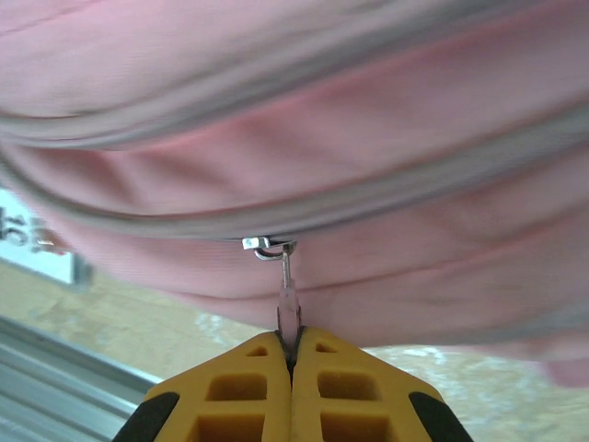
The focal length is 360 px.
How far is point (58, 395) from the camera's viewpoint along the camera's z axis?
25.7cm

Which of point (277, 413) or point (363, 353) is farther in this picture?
point (363, 353)

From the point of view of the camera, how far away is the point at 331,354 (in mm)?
78

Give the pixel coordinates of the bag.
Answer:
(321, 139)

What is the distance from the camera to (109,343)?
22.9 cm

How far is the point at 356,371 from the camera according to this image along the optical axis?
7.2 centimetres

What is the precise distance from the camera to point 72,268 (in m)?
0.210

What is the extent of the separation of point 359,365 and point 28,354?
0.279m

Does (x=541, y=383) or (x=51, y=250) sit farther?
(x=51, y=250)

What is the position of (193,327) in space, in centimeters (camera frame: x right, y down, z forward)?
(-5.6, 6.2, 20.7)

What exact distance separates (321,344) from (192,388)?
3.1 centimetres

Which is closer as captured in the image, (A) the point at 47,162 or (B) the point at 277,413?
(B) the point at 277,413

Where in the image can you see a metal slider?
(267, 246)

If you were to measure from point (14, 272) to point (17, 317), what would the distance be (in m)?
0.035

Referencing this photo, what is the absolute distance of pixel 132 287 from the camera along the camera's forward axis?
0.695 ft

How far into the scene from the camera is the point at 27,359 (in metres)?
0.256

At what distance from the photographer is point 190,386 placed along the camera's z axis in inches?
2.57

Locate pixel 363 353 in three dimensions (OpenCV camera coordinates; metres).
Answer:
(0.015, 0.029, 0.078)
